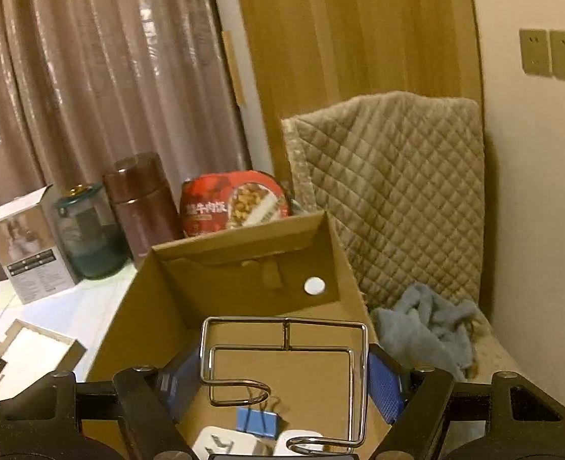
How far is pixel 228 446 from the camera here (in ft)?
0.924

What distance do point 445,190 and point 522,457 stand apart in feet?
2.478

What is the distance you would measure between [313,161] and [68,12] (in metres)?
1.328

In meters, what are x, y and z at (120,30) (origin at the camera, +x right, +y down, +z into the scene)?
(-0.638, -0.806, 1.268)

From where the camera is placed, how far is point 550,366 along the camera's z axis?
0.665m

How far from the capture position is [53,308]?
597 millimetres

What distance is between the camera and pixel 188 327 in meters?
0.483

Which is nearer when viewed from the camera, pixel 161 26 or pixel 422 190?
pixel 422 190

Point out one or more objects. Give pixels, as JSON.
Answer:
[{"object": "cardboard box", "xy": [233, 315]}, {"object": "wire holder", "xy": [287, 335]}]

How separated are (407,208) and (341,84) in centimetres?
27.8

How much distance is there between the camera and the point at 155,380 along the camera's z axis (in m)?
0.094

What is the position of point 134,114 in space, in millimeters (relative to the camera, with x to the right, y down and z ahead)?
(-592, -471, 1401)

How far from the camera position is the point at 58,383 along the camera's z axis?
0.075 metres

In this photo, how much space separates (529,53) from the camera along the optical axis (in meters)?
0.555

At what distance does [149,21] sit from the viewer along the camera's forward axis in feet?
4.052

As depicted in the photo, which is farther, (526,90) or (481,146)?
(481,146)

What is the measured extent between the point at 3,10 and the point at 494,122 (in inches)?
71.14
